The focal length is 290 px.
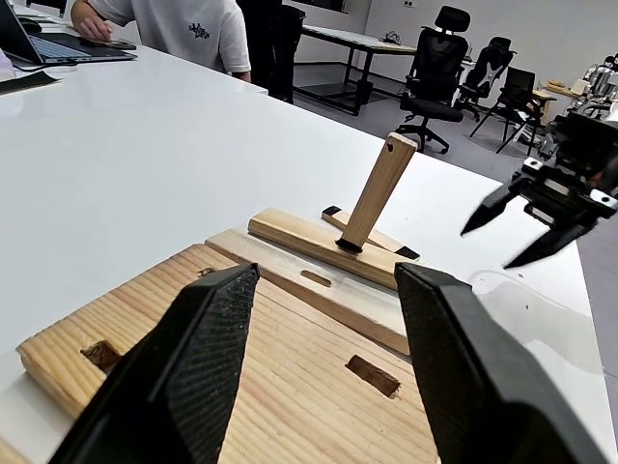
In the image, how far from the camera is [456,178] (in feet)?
1.88

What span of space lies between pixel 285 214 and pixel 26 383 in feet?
0.80

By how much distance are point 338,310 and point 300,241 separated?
0.09 m

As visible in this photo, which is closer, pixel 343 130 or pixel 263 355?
pixel 263 355

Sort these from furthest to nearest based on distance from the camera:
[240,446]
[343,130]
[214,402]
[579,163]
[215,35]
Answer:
1. [215,35]
2. [343,130]
3. [579,163]
4. [240,446]
5. [214,402]

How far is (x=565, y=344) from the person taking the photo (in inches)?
11.39

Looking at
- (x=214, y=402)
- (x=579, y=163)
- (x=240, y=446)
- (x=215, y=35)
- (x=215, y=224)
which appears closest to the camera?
(x=214, y=402)

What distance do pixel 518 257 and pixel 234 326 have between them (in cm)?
27.4

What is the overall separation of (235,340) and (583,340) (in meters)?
0.38

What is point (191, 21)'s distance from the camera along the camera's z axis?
0.91 metres

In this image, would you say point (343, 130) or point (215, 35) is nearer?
point (343, 130)

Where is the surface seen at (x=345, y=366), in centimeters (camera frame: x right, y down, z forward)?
(1.9, 7.9, 19.9)

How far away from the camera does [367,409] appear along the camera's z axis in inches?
7.00

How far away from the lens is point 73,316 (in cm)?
18.0

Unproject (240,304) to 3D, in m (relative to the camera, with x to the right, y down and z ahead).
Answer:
(-0.022, 0.016, 0.086)

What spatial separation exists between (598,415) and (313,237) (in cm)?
28.7

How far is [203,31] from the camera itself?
3.033ft

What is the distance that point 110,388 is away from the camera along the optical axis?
0.05 meters

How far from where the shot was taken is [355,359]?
0.21 meters

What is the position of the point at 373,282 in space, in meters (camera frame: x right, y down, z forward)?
(0.057, 0.033, 0.299)

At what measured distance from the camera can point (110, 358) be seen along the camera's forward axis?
171 mm

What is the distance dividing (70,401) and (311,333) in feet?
0.47

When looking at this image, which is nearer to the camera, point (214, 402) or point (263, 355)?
point (214, 402)
